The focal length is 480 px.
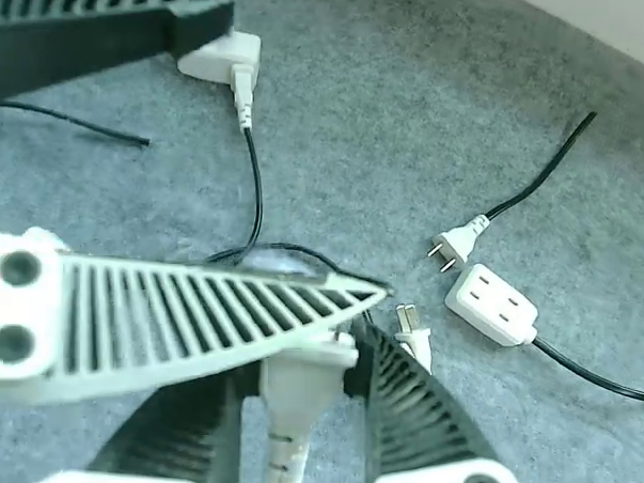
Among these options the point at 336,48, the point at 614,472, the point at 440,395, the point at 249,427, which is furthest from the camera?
the point at 336,48

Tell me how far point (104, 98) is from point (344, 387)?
0.267 meters

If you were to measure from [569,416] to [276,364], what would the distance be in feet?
0.882

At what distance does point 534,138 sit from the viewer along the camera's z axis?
1.217 ft

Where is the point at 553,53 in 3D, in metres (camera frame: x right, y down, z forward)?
(0.196, -0.159, 0.406)

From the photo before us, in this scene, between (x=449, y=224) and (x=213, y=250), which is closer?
(x=213, y=250)

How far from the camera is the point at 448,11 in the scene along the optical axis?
15.59 inches

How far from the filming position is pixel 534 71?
394 mm

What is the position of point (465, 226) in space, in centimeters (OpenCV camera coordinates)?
(9.8, -1.1, 32.8)

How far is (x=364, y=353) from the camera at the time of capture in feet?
0.374

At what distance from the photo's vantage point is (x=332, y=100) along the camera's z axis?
34.3cm

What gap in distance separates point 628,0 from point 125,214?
15.09 inches

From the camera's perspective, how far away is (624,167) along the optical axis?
1.250 feet

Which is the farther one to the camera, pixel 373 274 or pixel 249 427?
pixel 373 274

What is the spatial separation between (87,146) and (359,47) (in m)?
0.205

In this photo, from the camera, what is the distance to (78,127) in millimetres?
295

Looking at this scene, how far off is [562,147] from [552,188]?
38 mm

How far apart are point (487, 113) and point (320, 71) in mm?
132

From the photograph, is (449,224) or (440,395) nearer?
(440,395)

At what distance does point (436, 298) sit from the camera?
31.1 cm

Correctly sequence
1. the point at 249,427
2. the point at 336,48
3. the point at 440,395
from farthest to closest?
the point at 336,48, the point at 249,427, the point at 440,395

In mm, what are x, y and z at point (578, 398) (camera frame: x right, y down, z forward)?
(165, 101, 310)

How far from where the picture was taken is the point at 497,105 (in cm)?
37.4
